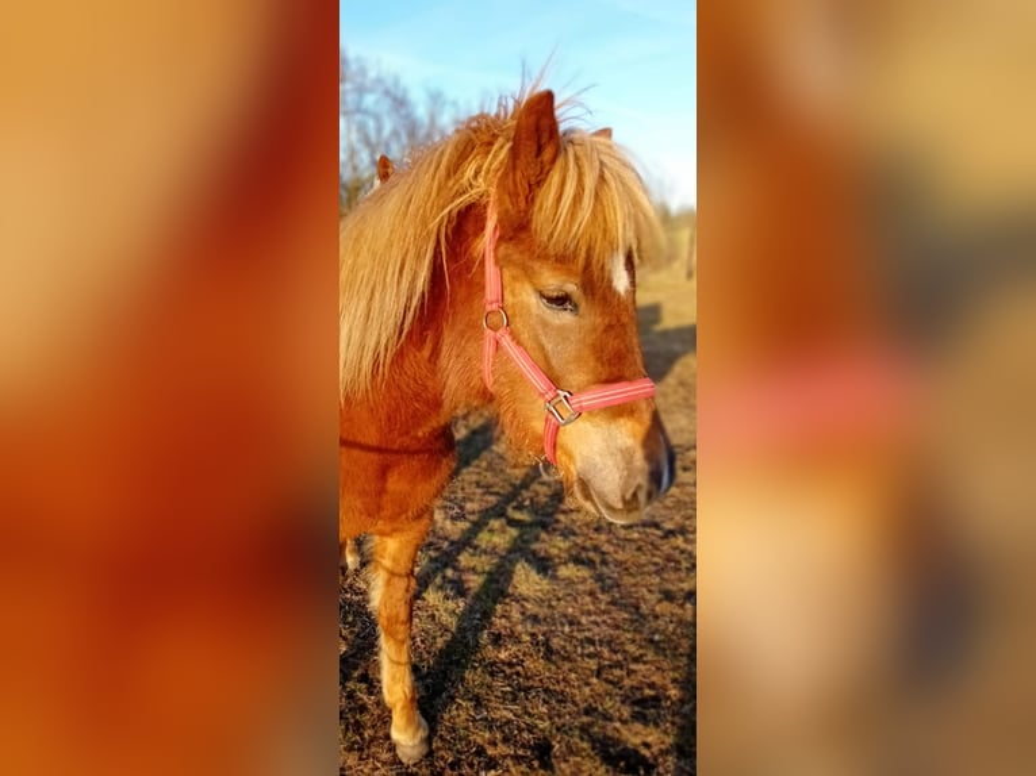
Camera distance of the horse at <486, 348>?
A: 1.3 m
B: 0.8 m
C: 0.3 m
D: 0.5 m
A
